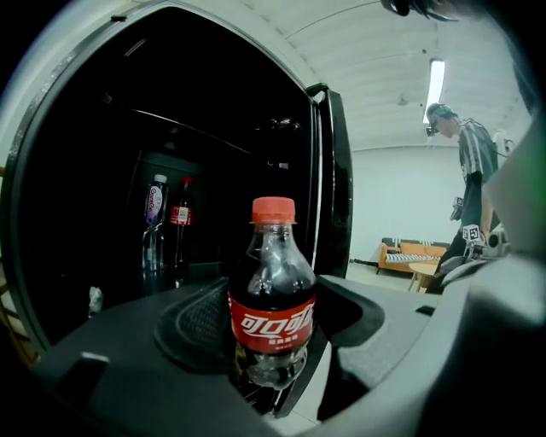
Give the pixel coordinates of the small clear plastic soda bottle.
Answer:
[271,294]

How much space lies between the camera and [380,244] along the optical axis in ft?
7.581

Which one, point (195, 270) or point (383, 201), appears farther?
point (383, 201)

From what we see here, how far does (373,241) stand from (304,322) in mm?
3312

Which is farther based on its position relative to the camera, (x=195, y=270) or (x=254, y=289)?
(x=195, y=270)

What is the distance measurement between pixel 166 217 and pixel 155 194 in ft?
0.207

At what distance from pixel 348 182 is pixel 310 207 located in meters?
0.080

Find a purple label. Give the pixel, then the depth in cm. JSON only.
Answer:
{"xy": [153, 203], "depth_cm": 24.0}

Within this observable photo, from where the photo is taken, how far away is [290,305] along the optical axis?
0.061 m

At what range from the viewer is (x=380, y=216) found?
2364mm

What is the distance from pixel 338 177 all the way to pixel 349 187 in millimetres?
26

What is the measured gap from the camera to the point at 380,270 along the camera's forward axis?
2014mm

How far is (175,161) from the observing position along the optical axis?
304 mm

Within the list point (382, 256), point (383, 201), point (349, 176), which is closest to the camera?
point (349, 176)

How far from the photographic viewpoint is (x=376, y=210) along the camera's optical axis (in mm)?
2429

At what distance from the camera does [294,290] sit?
6.3cm

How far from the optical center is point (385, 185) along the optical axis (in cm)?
232.1

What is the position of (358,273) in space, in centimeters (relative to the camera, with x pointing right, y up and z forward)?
(158.0, -105.3, 196.0)

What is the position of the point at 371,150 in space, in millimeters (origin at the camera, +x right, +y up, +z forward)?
(2475, 1613, 2516)
